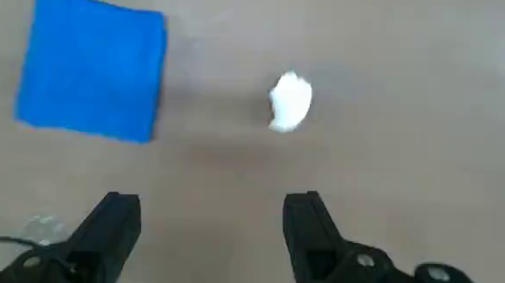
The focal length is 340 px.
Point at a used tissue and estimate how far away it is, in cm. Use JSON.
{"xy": [290, 103], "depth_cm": 47.2}
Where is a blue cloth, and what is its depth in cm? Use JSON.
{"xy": [90, 63], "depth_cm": 45.6}
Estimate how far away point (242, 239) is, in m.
0.519
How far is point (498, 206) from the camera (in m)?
0.537
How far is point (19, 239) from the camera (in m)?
0.493
